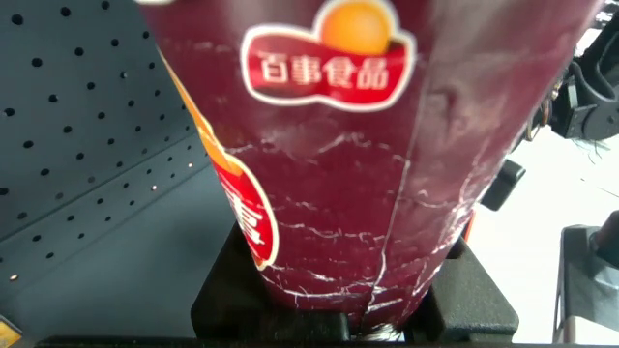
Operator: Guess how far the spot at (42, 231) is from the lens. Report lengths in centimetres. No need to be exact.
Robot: Roughly 24 cm from the viewpoint.
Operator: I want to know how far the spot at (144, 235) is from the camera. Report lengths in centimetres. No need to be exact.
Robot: I'd say 30 cm.
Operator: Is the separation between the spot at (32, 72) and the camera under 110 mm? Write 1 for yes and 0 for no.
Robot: 0
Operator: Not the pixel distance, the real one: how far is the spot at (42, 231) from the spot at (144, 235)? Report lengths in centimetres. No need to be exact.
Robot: 8 cm
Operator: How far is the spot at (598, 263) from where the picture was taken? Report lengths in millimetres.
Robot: The camera is 449 mm from the spot at (598, 263).
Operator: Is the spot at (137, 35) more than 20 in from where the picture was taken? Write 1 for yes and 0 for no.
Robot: 0
